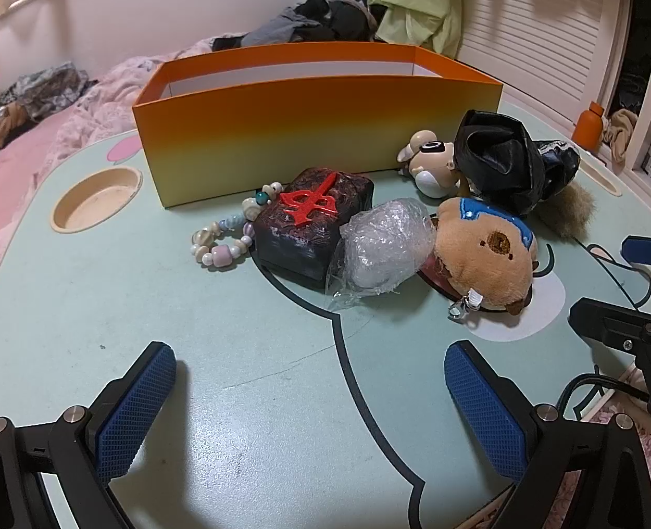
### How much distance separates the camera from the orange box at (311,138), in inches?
6.6 inches

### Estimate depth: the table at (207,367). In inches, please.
4.3 inches

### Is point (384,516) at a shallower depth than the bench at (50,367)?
yes

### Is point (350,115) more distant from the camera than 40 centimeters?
no

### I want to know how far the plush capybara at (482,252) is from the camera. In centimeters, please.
11.8 centimeters

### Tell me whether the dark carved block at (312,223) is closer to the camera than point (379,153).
yes

